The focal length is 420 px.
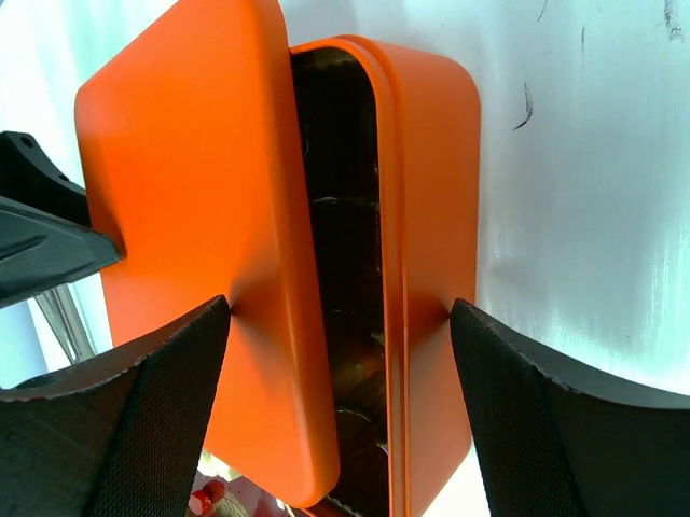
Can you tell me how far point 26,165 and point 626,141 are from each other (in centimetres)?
30.9

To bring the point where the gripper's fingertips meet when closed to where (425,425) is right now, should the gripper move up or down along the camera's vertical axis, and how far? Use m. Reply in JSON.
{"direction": "down", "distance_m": 0.039}

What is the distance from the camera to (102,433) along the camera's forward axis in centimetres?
7.2

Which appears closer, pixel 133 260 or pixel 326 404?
pixel 326 404

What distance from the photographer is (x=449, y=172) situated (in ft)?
0.442

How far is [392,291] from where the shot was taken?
0.120 m

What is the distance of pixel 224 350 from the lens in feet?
0.473

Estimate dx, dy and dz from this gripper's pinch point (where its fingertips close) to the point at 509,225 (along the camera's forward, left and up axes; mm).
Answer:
(5, -63, 30)

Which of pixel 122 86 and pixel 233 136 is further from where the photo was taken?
pixel 122 86

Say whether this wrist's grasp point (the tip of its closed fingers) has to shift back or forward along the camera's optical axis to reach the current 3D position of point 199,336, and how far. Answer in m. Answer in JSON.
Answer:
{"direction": "back", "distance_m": 0.030}

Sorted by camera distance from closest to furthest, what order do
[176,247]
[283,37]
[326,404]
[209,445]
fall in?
[283,37]
[326,404]
[176,247]
[209,445]

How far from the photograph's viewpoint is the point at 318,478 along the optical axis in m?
0.142

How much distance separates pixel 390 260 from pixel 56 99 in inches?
17.15

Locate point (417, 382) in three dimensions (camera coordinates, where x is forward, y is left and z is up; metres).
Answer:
(0.133, -0.022, -0.039)

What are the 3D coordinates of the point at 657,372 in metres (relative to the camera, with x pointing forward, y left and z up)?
(0.135, -0.101, -0.037)

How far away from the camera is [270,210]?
0.124m

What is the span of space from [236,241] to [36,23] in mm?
416

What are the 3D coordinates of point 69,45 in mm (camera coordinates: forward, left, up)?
(357, 237, 182)

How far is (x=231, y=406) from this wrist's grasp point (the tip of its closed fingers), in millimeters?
62

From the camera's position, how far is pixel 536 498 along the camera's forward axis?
0.083 m

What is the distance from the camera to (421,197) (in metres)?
0.121

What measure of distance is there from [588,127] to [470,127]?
0.036 m

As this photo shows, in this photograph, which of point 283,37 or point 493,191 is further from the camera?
point 493,191

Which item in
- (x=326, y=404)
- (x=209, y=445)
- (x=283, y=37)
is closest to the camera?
(x=283, y=37)

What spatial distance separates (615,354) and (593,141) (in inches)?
2.82

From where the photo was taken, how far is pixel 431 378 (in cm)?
14.0

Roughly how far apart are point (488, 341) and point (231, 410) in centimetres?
10.8
